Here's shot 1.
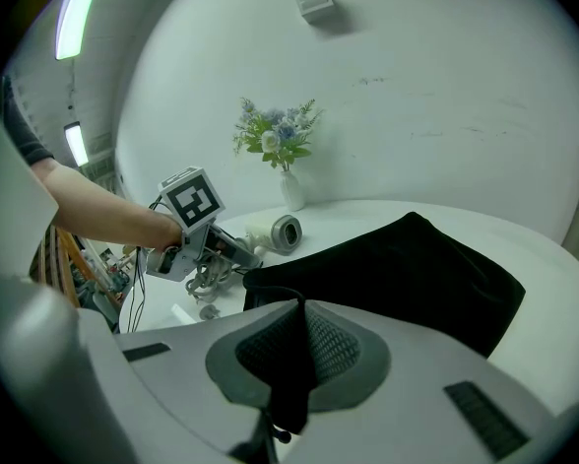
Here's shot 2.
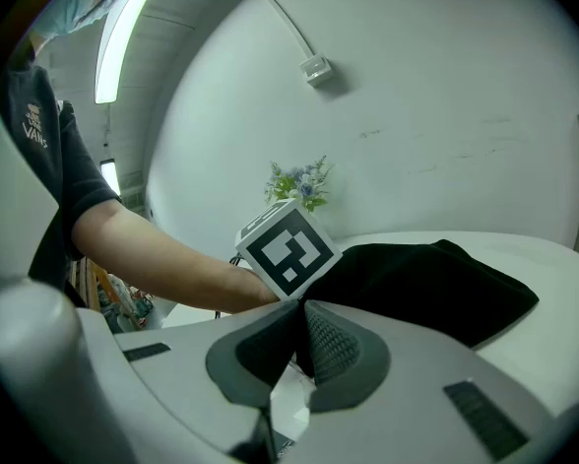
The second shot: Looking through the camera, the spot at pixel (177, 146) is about thirty-eight inches away.
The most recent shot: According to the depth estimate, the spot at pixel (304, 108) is seventeen inches from the camera.
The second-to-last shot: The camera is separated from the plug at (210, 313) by eight inches.
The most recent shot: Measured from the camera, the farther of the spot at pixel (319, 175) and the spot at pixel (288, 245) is the spot at pixel (319, 175).
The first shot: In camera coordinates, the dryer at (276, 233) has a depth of eleven inches.
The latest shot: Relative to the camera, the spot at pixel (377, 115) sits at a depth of thirteen inches.
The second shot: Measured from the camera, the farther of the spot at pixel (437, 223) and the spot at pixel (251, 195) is the spot at pixel (251, 195).
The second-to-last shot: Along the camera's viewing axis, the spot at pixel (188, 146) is twenty-five inches out.
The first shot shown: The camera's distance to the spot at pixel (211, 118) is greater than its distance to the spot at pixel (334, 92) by eight inches.
